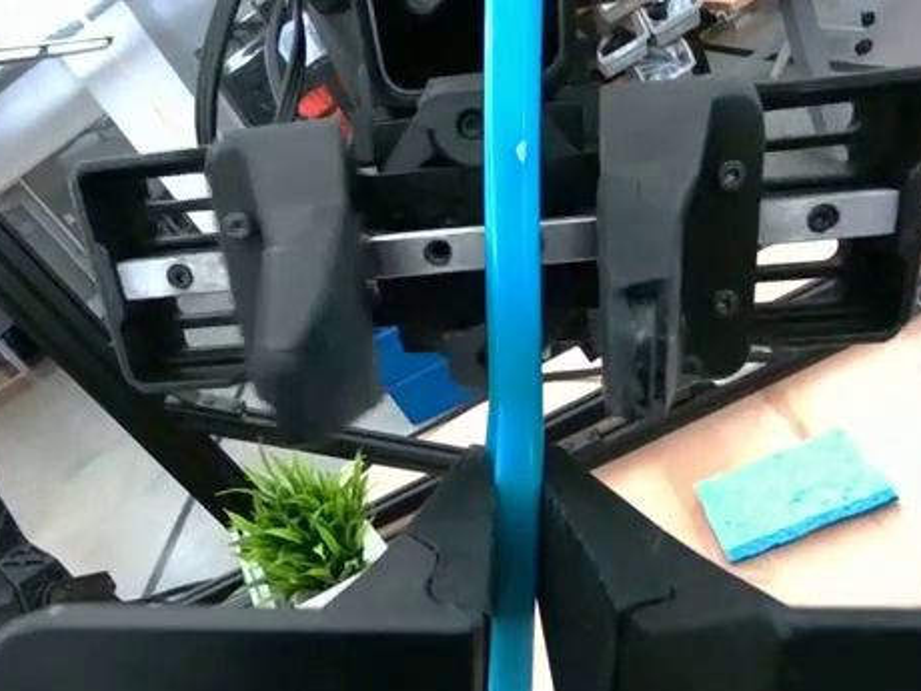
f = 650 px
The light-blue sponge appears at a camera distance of forty centimetres.
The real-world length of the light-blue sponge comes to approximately ten centimetres.
